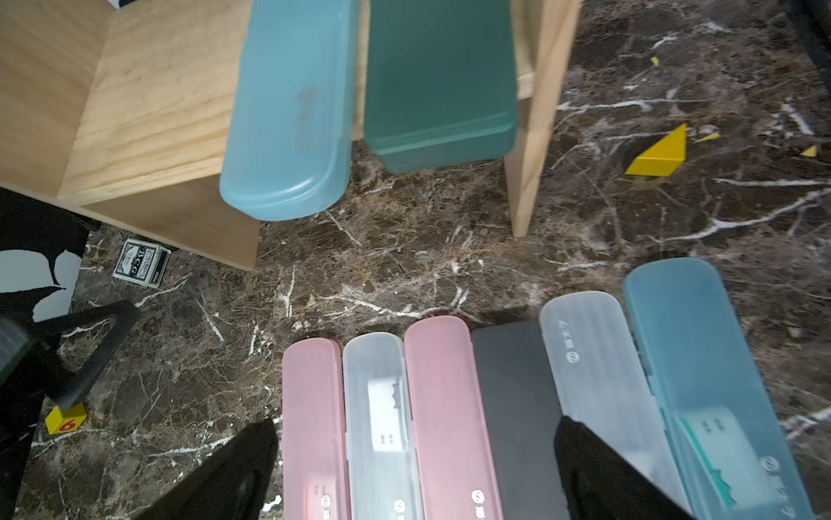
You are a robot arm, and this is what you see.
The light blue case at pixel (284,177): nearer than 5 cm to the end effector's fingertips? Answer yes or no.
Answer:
no
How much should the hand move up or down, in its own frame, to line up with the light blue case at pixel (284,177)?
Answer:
up 5.9 cm
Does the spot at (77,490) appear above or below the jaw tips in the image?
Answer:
below
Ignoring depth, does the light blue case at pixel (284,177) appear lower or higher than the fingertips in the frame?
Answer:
higher
